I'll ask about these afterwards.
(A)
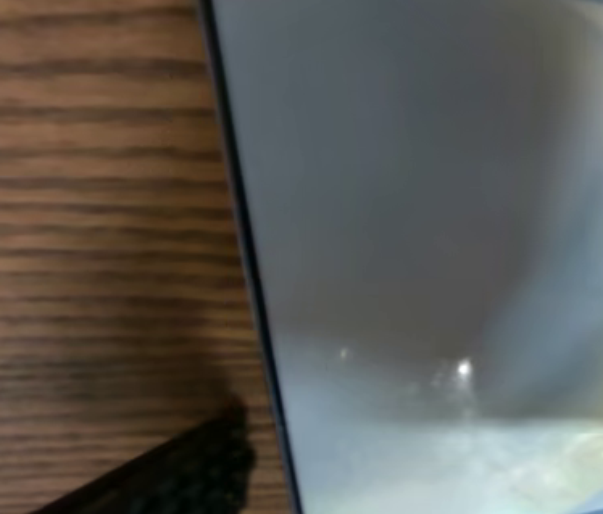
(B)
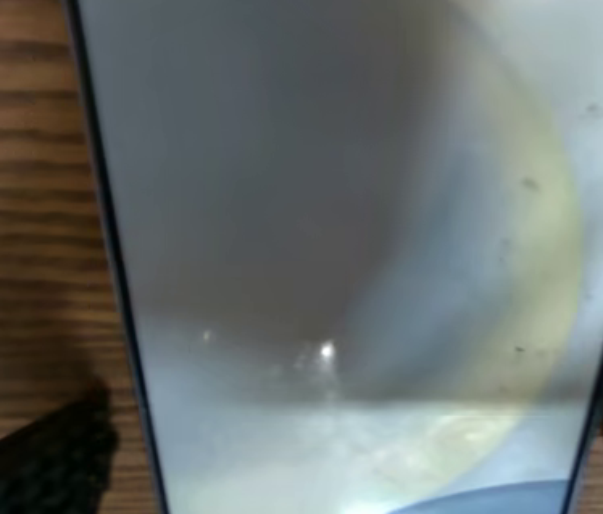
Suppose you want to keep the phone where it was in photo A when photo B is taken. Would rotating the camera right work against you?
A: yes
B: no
A
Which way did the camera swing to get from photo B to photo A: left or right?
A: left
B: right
A
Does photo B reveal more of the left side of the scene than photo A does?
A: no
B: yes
A
